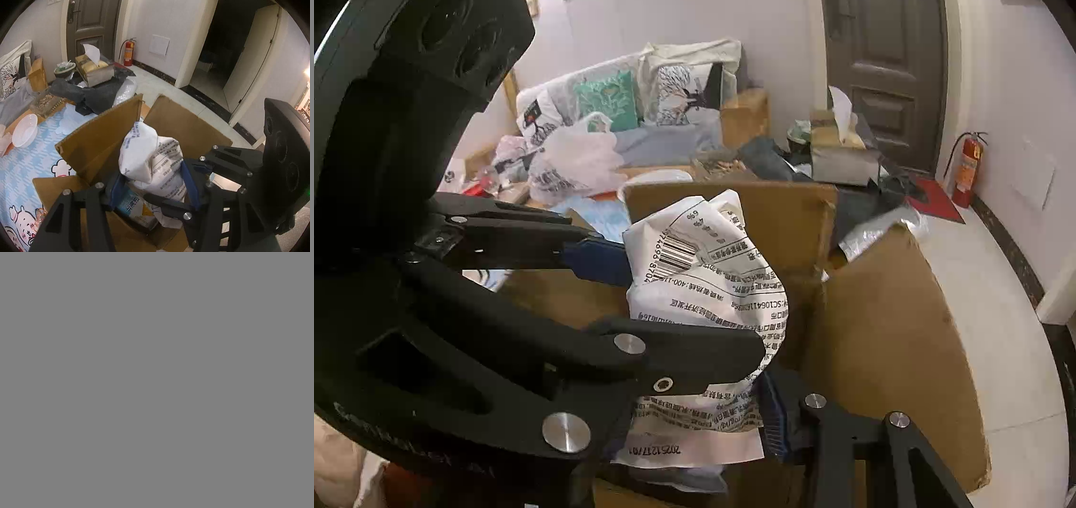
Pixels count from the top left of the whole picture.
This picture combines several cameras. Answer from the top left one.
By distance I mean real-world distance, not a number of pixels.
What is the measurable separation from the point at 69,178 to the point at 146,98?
1257 millimetres

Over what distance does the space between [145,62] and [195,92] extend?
2.949 feet

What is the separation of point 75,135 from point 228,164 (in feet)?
0.546

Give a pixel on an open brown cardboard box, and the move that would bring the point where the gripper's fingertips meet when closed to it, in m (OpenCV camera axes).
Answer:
(96, 139), offset (-0.073, -0.024, 0.007)

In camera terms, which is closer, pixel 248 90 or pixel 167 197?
pixel 167 197

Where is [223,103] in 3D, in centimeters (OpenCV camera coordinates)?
(103.3, -42.5, 155.4)

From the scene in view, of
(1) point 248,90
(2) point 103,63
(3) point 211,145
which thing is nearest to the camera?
(3) point 211,145

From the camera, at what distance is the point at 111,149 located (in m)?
0.182

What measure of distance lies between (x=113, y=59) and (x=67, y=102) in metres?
1.980

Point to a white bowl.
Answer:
[25,132]

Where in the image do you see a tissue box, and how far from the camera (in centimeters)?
(95, 67), 28.5 centimeters

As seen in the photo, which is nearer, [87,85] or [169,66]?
[87,85]

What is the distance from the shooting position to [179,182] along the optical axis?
0.370 ft

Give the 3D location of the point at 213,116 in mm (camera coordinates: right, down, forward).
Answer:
(710, -180, 1307)

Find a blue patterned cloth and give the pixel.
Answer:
[25, 166]

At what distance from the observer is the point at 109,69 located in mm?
316

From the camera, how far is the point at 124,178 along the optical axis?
0.330 ft

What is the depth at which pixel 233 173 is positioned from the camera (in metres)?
0.101

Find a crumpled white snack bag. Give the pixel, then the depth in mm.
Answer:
(155, 160), 108 mm

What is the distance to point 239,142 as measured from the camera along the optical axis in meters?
1.117

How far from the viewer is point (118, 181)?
0.283 ft

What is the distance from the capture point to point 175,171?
0.369ft

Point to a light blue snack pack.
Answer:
(133,209)
